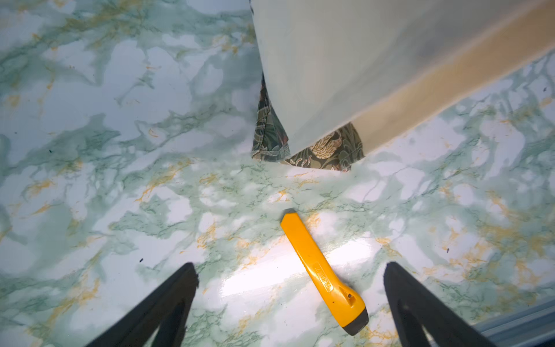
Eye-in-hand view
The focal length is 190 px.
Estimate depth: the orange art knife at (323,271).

Around 9.0 inches.

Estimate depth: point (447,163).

Around 10.6 inches.

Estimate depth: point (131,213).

Around 8.7 inches.

